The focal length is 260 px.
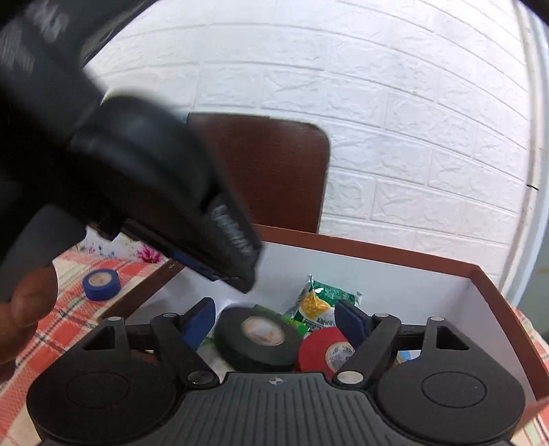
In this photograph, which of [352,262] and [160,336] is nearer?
[160,336]

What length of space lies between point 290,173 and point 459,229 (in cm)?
32.6

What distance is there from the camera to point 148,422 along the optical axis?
0.036 meters

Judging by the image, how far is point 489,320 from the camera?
0.158 m

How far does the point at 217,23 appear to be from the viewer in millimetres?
277

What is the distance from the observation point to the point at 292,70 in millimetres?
305

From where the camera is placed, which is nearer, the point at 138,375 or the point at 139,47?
the point at 138,375

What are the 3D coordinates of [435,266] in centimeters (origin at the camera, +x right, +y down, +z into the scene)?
(15.2, 2.8, 21.2)

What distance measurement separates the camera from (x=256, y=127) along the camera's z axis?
31.6cm

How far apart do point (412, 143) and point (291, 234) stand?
26.0 cm

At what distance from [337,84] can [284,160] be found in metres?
0.141

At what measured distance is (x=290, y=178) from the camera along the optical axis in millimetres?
336

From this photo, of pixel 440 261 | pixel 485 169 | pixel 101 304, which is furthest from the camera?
pixel 485 169

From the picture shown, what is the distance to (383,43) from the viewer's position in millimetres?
283

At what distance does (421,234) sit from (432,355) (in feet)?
1.251

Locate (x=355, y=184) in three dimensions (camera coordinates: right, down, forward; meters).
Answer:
(0.114, -0.078, 0.357)

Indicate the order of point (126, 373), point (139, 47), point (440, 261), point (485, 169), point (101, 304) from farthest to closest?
point (485, 169)
point (139, 47)
point (101, 304)
point (440, 261)
point (126, 373)

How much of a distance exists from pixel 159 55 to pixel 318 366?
1.481 feet

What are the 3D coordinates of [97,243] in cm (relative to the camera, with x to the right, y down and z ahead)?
(-31.7, 1.1, 36.4)

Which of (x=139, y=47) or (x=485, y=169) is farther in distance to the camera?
(x=485, y=169)

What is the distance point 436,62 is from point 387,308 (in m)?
0.399

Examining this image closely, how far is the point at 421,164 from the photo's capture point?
1.130 ft

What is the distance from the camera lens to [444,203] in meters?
0.363
